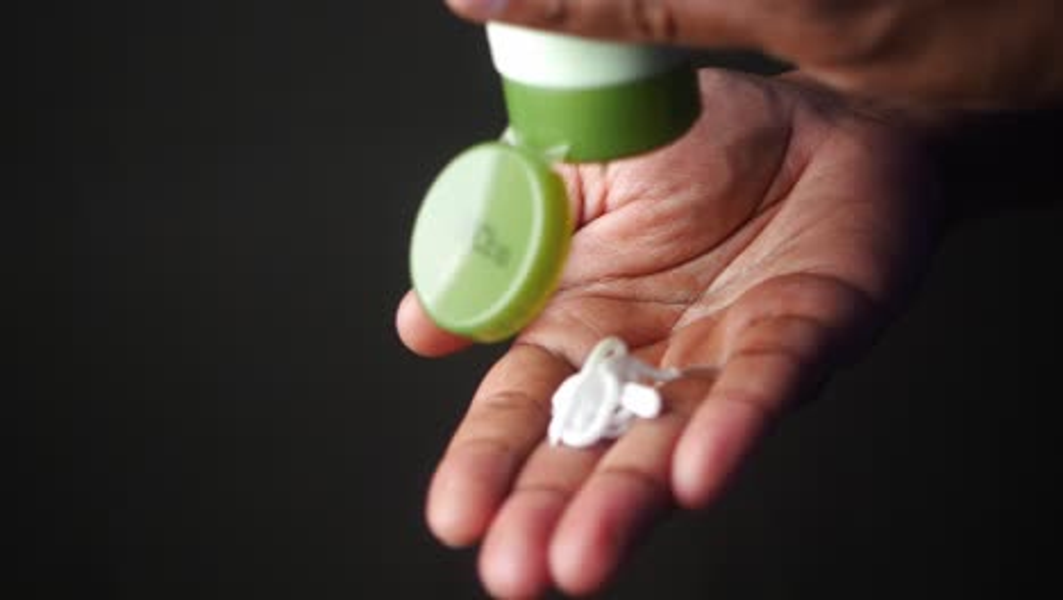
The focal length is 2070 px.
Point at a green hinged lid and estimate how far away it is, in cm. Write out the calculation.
Position in the image: (489, 242)
Edges: (462, 335), (519, 148)
Size in pixels = √((519 − 462)² + (335 − 148)²) = 195 px
Real size ≈ 3.8 cm
Distance = focal length × real size / size in pixels = 2070 × 3.8 / 195 = 40.3 cm
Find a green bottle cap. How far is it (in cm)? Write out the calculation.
Position in the image: (591, 92)
Edges: (496, 69), (700, 110)
Size in pixels = √((700 − 496)² + (110 − 69)²) = 208 px
Real size ≈ 4.0 cm
Distance = focal length × real size / size in pixels = 2070 × 4.0 / 208 = 39.8 cm
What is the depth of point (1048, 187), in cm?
52.2
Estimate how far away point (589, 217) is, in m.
0.490
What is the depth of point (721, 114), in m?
0.488
